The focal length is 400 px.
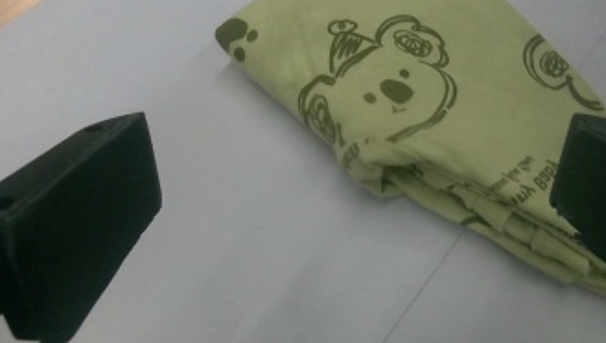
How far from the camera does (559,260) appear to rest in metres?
0.170

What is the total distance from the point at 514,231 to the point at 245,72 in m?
0.159

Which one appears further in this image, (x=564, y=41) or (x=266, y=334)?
(x=564, y=41)

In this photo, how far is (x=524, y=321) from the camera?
17.7 cm

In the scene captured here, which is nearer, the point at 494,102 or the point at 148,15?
the point at 494,102

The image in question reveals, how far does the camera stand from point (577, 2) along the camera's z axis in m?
0.246

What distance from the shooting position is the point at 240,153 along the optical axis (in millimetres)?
221

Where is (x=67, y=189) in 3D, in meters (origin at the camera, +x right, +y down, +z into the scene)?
(-0.037, 0.003, 0.065)

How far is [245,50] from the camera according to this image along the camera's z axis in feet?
0.709

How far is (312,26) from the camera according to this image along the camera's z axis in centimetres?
20.7

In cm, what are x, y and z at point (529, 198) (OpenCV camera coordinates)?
(9.5, 1.1, 16.2)

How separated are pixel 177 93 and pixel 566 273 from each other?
22.2 cm

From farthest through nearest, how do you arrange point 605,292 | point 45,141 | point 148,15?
point 148,15 → point 45,141 → point 605,292

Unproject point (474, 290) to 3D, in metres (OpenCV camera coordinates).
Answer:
(0.080, 0.056, 0.183)

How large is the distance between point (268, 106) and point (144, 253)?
101 millimetres

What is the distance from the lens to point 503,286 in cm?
18.3

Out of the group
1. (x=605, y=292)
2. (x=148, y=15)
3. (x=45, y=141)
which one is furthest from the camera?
(x=148, y=15)

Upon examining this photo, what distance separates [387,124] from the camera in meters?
0.177

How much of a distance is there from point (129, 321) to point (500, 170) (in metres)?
0.181

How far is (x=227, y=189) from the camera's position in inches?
8.38

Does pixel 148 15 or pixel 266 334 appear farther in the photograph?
pixel 148 15

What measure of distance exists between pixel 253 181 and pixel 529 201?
0.132 meters

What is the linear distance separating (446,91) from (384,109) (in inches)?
1.43
